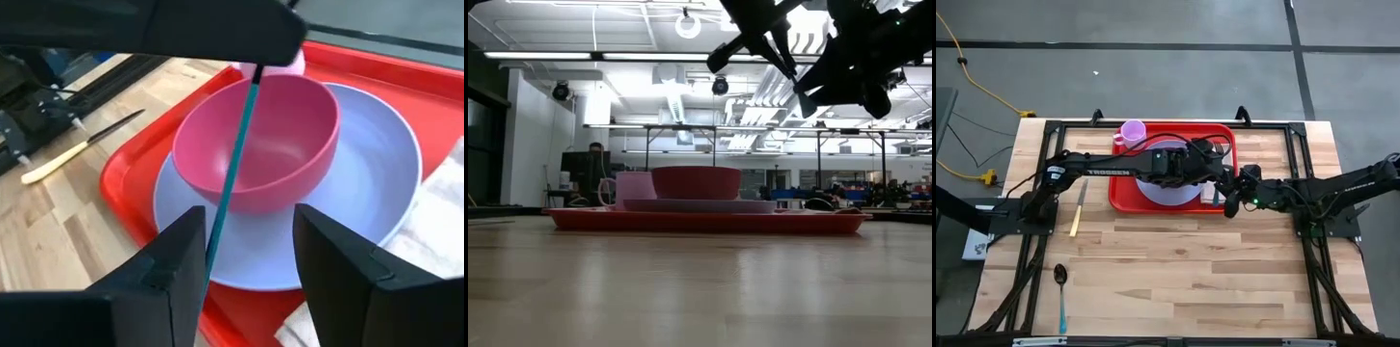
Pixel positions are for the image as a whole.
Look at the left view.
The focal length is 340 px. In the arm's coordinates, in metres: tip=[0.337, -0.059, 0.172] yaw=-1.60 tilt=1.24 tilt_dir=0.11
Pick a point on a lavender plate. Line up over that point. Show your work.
Lavender plate: pixel (377, 180)
Spot straight below the gripper: (249, 218)
Offset right in the image ≈ 0.075 m
Offset up in the image ≈ 0.148 m
Image right, in the arm's axes = (cos(yaw), sin(yaw)) = (cos(-1.60), sin(-1.60)) = (-0.029, -1.000)
Image up, in the arm's axes = (-sin(yaw), cos(yaw)) = (1.000, -0.029)
Move = offset right × image right + offset up × image up = 0.075 × (-0.029, -1.000) + 0.148 × (1.000, -0.029) = (0.146, -0.079) m
Goal = tip + move = (0.337, -0.059) + (0.146, -0.079) = (0.483, -0.138) m
Length of the move = √(0.146² + (-0.079)²) = 0.166 m
Already lined up (within 0.02 m)? 0.166 ≥ 0.02, so no
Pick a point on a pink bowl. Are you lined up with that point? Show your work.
Pink bowl: pixel (256, 143)
Spot straight below the gripper: (249, 218)
Offset right in the image ≈ -0.022 m (as if seen from straight overhead; perspective puts the point's pixel right of the landing spot)
Offset up in the image ≈ 0.207 m
Image right, in the arm's axes = (cos(yaw), sin(yaw)) = (cos(-1.60), sin(-1.60)) = (-0.029, -1.000)
Image up, in the arm's axes = (-sin(yaw), cos(yaw)) = (1.000, -0.029)
Move = offset right × image right + offset up × image up = -0.022 × (-0.029, -1.000) + 0.207 × (1.000, -0.029) = (0.208, 0.016) m
Goal = tip + move = (0.337, -0.059) + (0.208, 0.016) = (0.545, -0.043) m
Length of the move = √(0.208² + 0.016²) = 0.209 m
Lined up (within 0.02 m)? 0.209 ≥ 0.02, so no
